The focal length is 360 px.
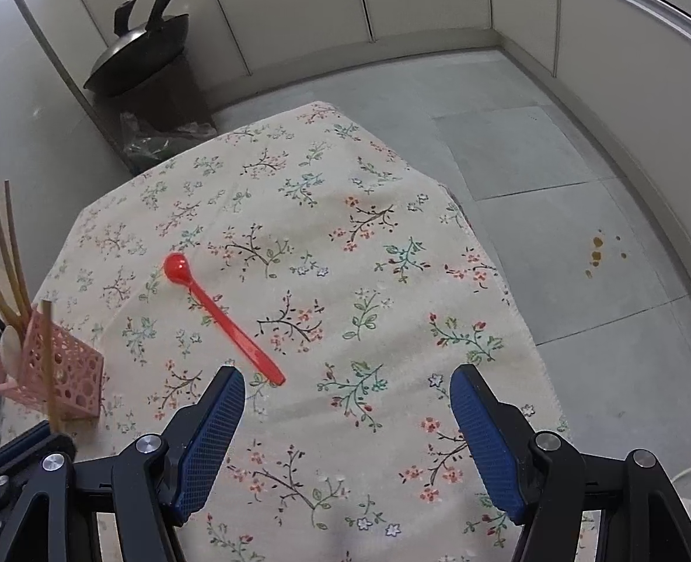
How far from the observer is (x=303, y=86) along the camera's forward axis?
3.333ft

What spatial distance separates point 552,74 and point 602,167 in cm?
28.0

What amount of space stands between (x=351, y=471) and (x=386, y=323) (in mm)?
105

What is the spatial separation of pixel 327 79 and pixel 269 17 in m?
0.281

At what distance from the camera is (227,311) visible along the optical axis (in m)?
0.294

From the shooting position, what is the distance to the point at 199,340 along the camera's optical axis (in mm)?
284

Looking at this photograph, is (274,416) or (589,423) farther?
(589,423)

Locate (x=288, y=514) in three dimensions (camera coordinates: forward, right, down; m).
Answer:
(0.197, -0.037, 0.152)

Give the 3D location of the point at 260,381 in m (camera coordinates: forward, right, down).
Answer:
(0.253, -0.063, 0.074)

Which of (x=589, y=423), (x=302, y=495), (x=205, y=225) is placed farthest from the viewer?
(x=589, y=423)

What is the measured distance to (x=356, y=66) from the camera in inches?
40.09

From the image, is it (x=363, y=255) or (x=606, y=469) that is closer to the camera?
(x=606, y=469)

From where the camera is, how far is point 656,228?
0.500 meters

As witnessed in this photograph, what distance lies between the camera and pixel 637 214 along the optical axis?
52.9cm

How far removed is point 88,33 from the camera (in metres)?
0.675

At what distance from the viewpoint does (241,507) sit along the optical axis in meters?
0.203

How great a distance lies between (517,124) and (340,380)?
0.772 m

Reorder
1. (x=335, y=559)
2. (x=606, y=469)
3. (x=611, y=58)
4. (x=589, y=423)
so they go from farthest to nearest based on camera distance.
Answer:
(x=611, y=58)
(x=589, y=423)
(x=335, y=559)
(x=606, y=469)

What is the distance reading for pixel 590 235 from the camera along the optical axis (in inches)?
21.06

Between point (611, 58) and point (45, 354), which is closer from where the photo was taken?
point (45, 354)

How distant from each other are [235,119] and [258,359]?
970 mm

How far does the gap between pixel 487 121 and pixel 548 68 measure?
0.815 ft

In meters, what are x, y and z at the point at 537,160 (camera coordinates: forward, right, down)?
(0.653, 0.404, -0.254)
